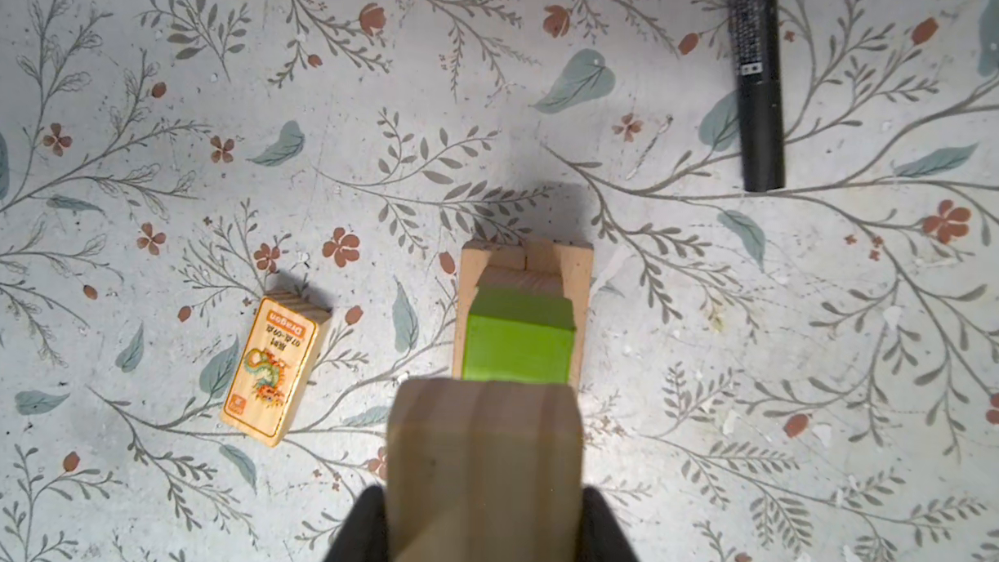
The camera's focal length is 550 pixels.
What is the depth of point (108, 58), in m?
0.250
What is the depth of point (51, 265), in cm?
26.6
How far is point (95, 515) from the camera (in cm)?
27.8
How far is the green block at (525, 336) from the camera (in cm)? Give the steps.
True size ≈ 2.9 cm
Endpoints: (466, 332), (574, 341)
Size in pixels = √((574 - 466)² + (341 - 332)²) = 108 px
Distance = focal length × true size / size in pixels = 550 × 2.9 / 108 = 14.8 cm
